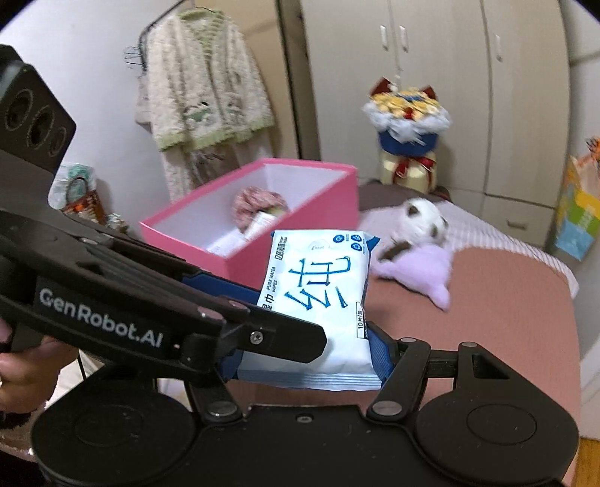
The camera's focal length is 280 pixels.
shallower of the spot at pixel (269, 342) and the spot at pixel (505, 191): The spot at pixel (269, 342).
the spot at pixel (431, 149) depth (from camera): 76 cm.
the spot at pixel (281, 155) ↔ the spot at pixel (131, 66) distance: 105 cm.
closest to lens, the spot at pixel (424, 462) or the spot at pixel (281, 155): The spot at pixel (424, 462).
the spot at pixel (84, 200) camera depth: 104 cm.
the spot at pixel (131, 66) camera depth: 103 cm.
